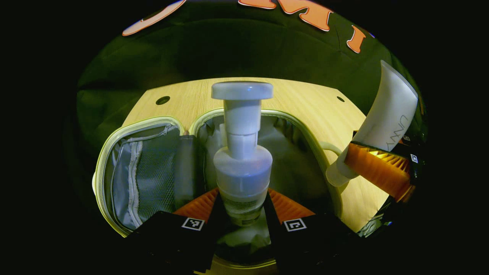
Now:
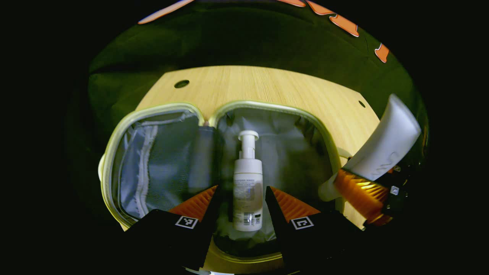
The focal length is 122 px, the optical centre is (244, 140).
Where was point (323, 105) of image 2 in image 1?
[301, 105]
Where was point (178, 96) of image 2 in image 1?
[160, 111]
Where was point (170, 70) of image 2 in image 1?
[151, 88]
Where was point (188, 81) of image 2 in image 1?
[168, 97]
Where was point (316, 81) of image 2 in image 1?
[291, 84]
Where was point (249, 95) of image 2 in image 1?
hidden
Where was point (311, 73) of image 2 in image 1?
[286, 76]
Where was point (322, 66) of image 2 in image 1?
[295, 69]
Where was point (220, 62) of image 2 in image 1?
[198, 76]
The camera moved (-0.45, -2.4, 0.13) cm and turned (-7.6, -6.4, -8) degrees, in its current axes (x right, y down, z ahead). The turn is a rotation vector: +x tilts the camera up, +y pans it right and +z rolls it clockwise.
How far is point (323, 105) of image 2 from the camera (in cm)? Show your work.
In image 1: (301, 105)
Lens distortion: too large to triangulate
Depth by eye ≈ 36.2 cm
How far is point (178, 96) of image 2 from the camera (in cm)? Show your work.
In image 1: (160, 111)
Lens distortion: too large to triangulate
Depth by eye ≈ 31.2 cm
